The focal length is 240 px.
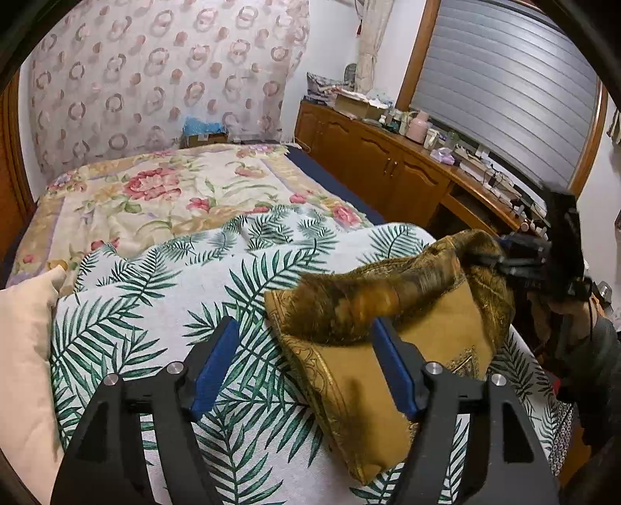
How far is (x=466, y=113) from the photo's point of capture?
3.724 feet

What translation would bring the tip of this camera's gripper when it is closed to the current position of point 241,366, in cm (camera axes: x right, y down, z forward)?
(-4.8, 4.5, 3.8)

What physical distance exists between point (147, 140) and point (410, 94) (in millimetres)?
2032

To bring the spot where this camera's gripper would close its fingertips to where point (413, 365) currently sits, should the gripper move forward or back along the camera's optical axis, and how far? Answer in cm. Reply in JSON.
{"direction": "back", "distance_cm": 5.3}

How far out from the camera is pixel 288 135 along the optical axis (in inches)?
78.71

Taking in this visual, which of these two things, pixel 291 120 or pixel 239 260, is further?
pixel 291 120

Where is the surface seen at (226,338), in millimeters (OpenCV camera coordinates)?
(-35, 34, 101)

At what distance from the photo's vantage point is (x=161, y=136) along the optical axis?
1376 millimetres

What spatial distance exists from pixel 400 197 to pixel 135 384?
1518 millimetres

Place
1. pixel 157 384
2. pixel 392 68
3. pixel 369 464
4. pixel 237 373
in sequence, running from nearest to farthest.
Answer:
pixel 157 384, pixel 369 464, pixel 237 373, pixel 392 68

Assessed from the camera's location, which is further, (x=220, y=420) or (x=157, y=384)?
(x=220, y=420)

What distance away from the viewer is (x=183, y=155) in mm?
1004

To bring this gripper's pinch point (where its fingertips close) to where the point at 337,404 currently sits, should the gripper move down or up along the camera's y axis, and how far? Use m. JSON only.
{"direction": "down", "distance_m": 0.052}

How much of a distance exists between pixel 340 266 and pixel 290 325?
0.406 ft

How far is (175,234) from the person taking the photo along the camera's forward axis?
0.61m

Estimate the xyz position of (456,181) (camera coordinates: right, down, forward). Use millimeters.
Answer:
(814, -433, 1054)

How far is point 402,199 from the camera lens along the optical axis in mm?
1350

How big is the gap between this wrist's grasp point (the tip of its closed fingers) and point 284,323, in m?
0.05

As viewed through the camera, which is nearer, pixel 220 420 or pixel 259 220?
pixel 220 420

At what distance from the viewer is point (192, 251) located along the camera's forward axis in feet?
1.69

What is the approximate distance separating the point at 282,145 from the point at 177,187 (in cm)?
78.5

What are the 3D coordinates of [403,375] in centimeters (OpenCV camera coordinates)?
(3.5, 4.0, 7.4)

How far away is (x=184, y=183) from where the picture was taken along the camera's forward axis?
826 mm

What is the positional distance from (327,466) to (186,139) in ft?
5.96

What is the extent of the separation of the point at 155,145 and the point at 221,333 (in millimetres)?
1916

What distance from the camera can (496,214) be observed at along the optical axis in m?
0.92

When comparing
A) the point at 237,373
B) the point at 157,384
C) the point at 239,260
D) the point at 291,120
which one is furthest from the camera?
the point at 291,120
